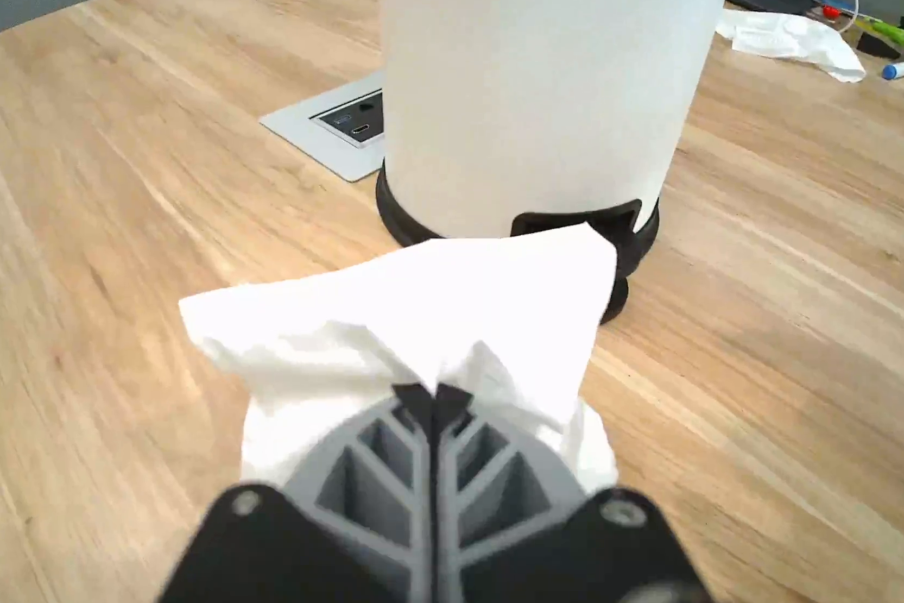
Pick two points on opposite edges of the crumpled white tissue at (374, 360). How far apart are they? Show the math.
Physical size ≈ 8.9 cm
Edge pixels: (213, 362), (590, 358)
Apparent size = √((590 − 213)² + (362 − 358)²) = 377 px
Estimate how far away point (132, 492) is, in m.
0.20
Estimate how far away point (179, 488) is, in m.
0.20
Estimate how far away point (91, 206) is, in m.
0.33
